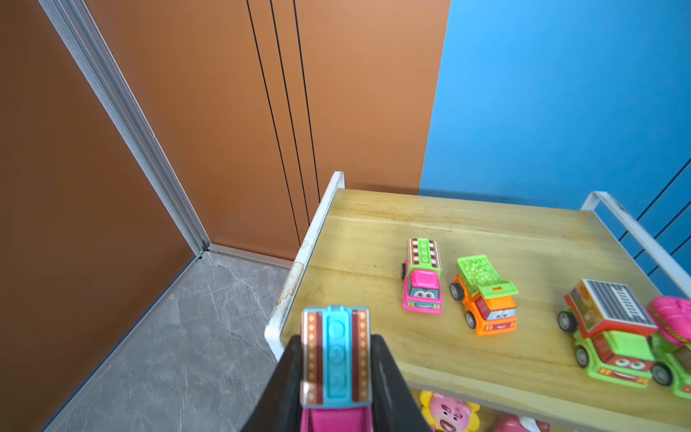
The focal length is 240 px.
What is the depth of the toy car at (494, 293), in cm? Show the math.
True size: about 4.4 cm
Edge pixels: (455, 299), (517, 290)
Size in pixels = sqrt((517 - 455)^2 + (299 - 290)^2) = 63 px
Distance from the camera = focal length * true size / size in pixels = 240 * 4.4 / 63 = 16.8 cm
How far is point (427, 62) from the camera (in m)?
0.328
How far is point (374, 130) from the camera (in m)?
0.406
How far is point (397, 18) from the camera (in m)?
0.310
